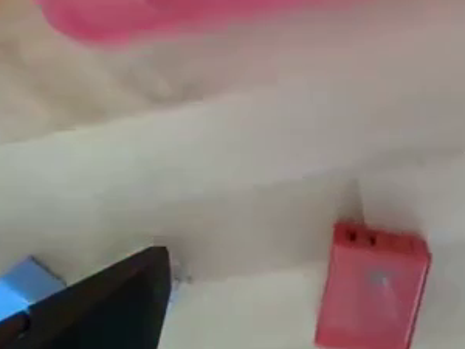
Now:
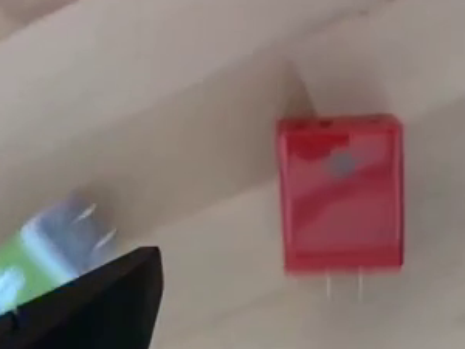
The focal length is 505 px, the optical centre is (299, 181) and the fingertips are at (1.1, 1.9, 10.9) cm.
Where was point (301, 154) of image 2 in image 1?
[348, 258]
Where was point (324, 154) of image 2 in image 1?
[366, 263]
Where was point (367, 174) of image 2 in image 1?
[395, 287]
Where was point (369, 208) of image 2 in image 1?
[389, 312]
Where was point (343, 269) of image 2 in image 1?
out of view
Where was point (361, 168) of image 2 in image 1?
[392, 281]
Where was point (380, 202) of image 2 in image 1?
[399, 309]
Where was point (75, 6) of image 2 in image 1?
[198, 104]
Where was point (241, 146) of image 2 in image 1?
[300, 234]
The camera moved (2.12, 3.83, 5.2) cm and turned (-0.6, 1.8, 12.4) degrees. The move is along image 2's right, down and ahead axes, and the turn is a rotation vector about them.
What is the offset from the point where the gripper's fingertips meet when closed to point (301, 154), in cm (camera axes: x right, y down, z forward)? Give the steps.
Same point in image 1: (348, 258)
Lens distortion: small
With the camera's turn undone = (348, 258) rotated by (0.6, -1.8, -12.4) degrees = (347, 242)
Shift in y = 242 - 154 = 88 px
Pixels from centre = 242 - 181 = 61 px
Depth = (focal length · move down - pixels from centre · move ahead) / shift = (505 · 3.83 - 61 · 5.2) / 88 = (1934.15 - 317.2) / 88 = 1616.95 / 88 = 18.4 cm
Right of the camera = (x - centre x) · depth / focal length = (301 - 299) · 18.4 / 505 = 0.1 cm
Down from the camera = (y - centre y) · depth / focal length = (154 - 181) · 18.4 / 505 = -1.0 cm
From the fingertips = (right, down, depth) - fingertips = (0.1, -1.0, 18.4) - (1.1, 1.9, 10.9) = (-1.0, -2.9, 7.5) cm
Between the fingers? no
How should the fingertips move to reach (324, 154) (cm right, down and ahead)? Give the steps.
Same point in image 1: (366, 263)
Lens distortion: small
With the camera's turn undone = (366, 263) rotated by (0.6, -1.8, -12.4) degrees = (365, 243)
Shift in y = 243 - 154 = 89 px
Pixels from centre = 243 - 181 = 62 px
Depth = (focal length · move down - pixels from centre · move ahead) / shift = (505 · 3.83 - 62 · 5.2) / 89 = (1934.15 - 322.4) / 89 = 1611.75 / 89 = 18.1 cm
Right of the camera = (x - centre x) · depth / focal length = (324 - 299) · 18.1 / 505 = 0.9 cm
Down from the camera = (y - centre y) · depth / focal length = (154 - 181) · 18.1 / 505 = -1.0 cm
From the fingertips = (right, down, depth) - fingertips = (0.9, -1.0, 18.1) - (1.1, 1.9, 10.9) = (-0.2, -2.9, 7.2) cm
Between the fingers? no
